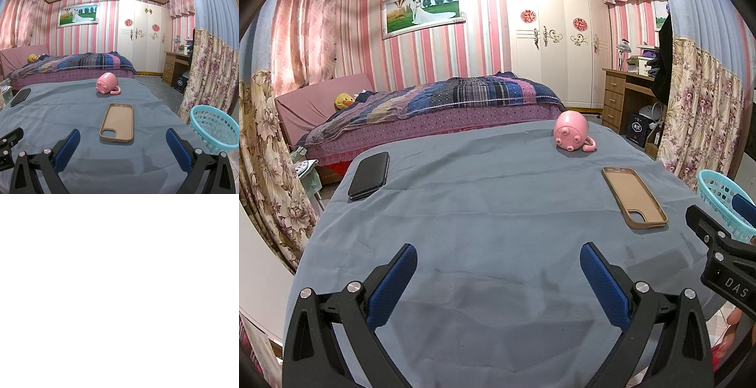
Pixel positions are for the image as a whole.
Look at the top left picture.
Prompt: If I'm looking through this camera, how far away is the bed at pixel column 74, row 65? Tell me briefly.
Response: 1.20 m, roughly.

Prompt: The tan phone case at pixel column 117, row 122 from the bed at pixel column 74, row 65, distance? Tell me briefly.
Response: Estimated: 1.19 m.

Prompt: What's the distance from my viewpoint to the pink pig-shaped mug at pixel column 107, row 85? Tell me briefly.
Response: 0.40 m from the camera.

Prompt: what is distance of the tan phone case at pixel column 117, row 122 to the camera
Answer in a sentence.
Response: It's roughly 0.26 m from the lens.

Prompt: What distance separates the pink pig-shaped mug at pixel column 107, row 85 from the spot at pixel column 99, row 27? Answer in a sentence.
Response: That's roughly 3.05 m.

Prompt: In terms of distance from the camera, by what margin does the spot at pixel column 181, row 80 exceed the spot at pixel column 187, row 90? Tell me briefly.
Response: Close to 0.97 m.

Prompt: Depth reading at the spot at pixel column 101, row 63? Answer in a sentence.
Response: It's about 1.24 m away.

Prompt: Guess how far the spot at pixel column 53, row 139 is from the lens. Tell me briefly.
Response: Looks like 0.19 m.

